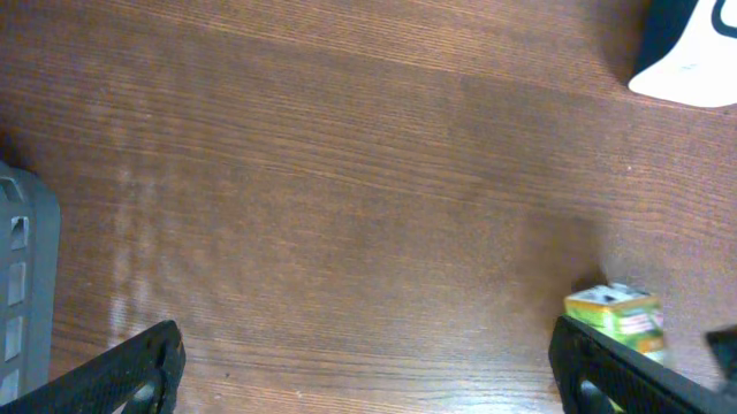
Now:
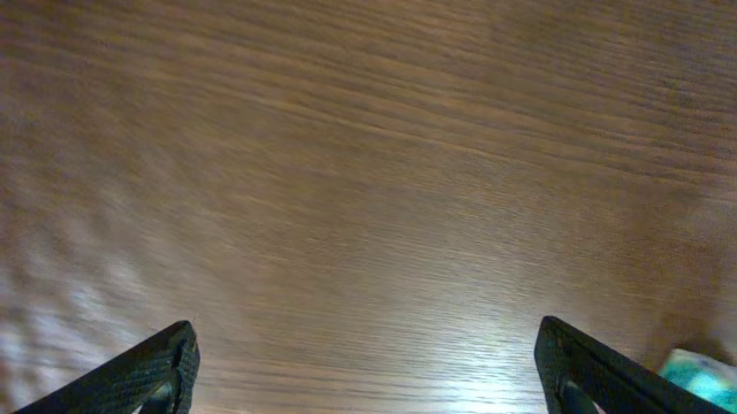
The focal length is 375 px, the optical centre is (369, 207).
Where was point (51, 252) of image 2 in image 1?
[179, 272]
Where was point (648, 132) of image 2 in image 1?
[550, 183]
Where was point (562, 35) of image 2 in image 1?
[489, 131]
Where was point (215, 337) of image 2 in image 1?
[282, 332]
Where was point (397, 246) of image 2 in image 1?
[403, 261]
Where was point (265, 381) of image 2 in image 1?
[315, 366]
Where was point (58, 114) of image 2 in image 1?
[198, 184]
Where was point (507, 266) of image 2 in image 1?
[476, 272]
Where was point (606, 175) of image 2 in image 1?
[530, 210]
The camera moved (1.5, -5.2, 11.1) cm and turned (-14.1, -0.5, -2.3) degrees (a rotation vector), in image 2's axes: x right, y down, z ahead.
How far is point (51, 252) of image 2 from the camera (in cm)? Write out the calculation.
In image 1: (179, 272)
Lens distortion: small
Without the rotation = (179, 272) rotated by (14.1, 0.5, 2.3) degrees = (184, 171)
Parallax in x = 184 − 51 = 133 px
Pixels from centre = 184 − 369 = -185 px
Depth = (focal length × move right − pixels from centre × move ahead) / parallax = (375 × 1.5 − (-185) × 11.1) / 133 = (562.5 − (-2053.5)) / 133 = 2616 / 133 = 19.7 cm
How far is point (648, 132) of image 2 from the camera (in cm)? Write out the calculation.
In image 1: (550, 183)
Lens distortion: small
Without the rotation = (550, 183) rotated by (14.1, 0.5, 2.3) degrees = (565, 95)
Parallax in x = 565 − 648 = -83 px
Pixels from centre = 565 − 369 = 196 px
Depth = (focal length × move right − pixels from centre × move ahead) / parallax = (375 × 1.5 − 196 × 11.1) / (-83) = (562.5 − 2175.6) / (-83) = -1613.1 / (-83) = 19.4 cm
